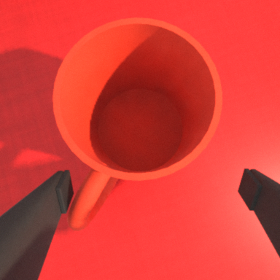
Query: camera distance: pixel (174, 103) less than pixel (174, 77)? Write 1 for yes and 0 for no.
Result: 0
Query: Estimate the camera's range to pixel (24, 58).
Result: 18.2 centimeters.
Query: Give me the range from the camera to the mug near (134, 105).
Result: 17.0 centimeters.
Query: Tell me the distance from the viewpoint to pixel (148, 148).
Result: 16.5 centimeters.
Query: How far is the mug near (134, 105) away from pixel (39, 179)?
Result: 9.6 centimeters.
